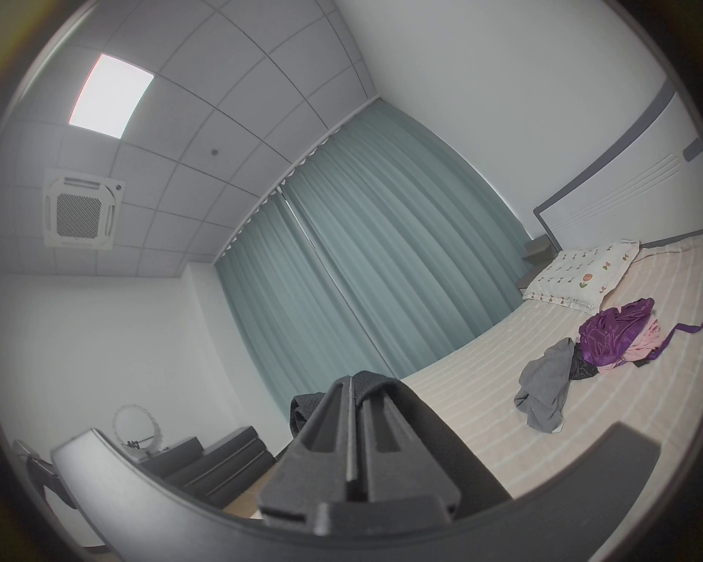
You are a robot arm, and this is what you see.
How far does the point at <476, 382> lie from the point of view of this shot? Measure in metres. About 0.684 m.
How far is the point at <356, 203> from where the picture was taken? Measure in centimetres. 177.9 cm from the camera.
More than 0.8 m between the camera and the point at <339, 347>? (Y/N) Y
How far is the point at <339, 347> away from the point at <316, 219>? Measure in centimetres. Looks like 134.3 cm.
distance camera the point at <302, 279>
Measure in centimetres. Maybe 199.6 cm.
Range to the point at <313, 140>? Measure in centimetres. Depth: 189.6 cm.
